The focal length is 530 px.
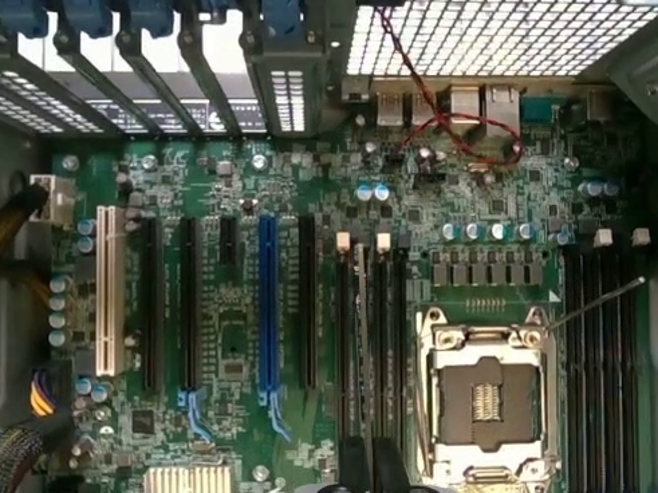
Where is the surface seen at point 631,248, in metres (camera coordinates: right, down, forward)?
(0.161, 0.001, 0.279)

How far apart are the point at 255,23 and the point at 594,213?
0.694 feet

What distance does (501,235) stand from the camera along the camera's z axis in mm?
277

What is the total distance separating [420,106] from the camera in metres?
0.272

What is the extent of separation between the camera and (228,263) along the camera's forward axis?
271 millimetres

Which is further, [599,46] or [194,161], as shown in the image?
[194,161]

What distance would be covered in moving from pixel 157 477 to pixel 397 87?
0.763ft

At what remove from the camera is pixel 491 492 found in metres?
0.276

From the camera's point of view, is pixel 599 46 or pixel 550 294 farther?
pixel 550 294

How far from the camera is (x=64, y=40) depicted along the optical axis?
0.564 feet

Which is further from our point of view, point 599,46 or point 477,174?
point 477,174

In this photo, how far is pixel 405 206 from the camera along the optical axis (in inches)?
11.20

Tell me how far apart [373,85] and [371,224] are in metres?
0.072

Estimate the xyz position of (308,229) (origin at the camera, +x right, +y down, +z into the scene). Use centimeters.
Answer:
(-1.0, -0.9, 27.4)

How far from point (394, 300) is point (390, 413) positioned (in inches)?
2.33

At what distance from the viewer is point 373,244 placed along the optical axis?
0.280 m

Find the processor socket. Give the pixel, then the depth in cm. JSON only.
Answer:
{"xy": [485, 395], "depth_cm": 27.9}

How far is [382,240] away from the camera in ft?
0.866
